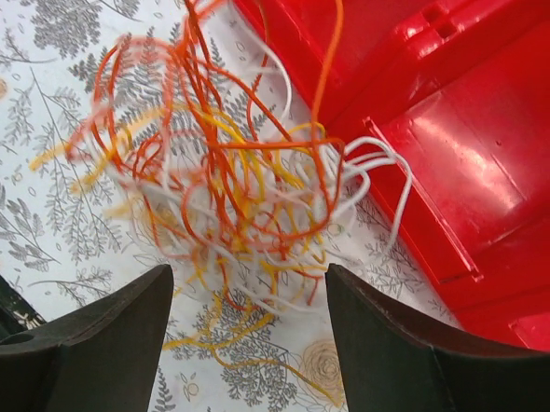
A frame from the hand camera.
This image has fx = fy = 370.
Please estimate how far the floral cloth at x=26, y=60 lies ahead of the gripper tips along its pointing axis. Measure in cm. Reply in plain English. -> The remaining forward travel before the fingers are even with the floral cloth at x=26, y=60 is 19.5 centimeters.
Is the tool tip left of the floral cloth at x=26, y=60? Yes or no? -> No.
